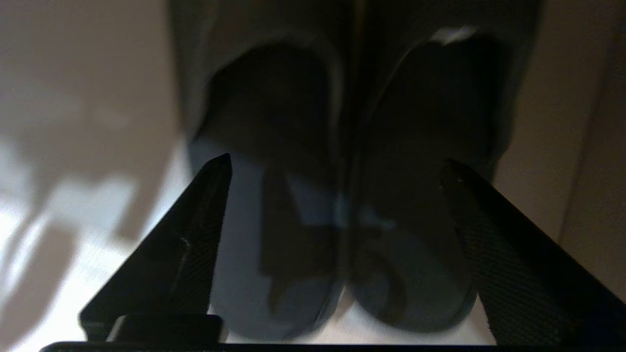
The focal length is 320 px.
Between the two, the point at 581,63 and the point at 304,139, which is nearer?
the point at 304,139

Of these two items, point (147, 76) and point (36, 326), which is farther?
point (36, 326)

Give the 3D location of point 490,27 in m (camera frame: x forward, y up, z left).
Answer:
(0.168, 0.079, -0.095)

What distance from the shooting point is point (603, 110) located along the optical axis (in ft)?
0.671

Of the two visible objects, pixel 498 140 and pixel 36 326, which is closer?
pixel 498 140

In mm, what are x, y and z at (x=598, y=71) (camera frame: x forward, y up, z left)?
(209, 69, -192)

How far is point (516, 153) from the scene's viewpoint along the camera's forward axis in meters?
0.200

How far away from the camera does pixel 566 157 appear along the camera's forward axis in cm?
20.4

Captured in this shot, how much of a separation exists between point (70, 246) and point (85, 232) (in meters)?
0.014

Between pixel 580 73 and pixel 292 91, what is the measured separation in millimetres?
198

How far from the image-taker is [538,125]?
0.666ft

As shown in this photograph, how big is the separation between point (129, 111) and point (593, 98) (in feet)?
0.964

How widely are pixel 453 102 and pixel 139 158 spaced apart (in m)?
0.177

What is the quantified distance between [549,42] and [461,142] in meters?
0.104

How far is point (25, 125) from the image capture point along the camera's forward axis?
6.68 inches

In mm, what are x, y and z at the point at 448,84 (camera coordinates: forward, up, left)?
(171, 49, -73)

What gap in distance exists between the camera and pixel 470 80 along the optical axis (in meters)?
0.173

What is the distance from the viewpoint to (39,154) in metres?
0.169

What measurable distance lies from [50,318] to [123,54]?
20.4 cm

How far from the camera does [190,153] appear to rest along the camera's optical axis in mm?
177

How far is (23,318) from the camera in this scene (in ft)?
0.755
